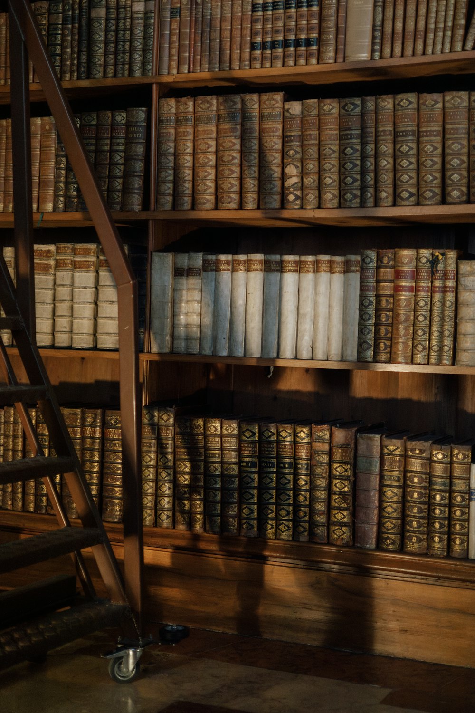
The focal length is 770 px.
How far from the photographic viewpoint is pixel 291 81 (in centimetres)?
217

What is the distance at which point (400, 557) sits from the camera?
6.63 ft

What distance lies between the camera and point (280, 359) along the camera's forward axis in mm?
2113

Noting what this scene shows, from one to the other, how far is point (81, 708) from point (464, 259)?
1499mm

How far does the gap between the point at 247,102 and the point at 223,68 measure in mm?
117

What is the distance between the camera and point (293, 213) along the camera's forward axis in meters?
2.07

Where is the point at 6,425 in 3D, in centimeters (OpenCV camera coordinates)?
(-72, 21, 240)

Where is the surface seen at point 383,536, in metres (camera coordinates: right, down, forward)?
(0.39, 0.48, 2.05)

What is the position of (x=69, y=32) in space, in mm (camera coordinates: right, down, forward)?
(-495, -954, 2279)

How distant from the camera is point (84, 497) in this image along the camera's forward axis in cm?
184

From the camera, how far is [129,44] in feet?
7.29

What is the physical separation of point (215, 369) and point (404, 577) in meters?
0.89

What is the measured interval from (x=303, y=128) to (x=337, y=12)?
0.31m

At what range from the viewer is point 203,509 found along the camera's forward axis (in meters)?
2.20

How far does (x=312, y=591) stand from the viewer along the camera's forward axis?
6.97 feet

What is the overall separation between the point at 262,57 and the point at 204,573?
1.45m

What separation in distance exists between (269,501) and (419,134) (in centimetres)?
106

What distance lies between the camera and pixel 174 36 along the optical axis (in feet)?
7.16
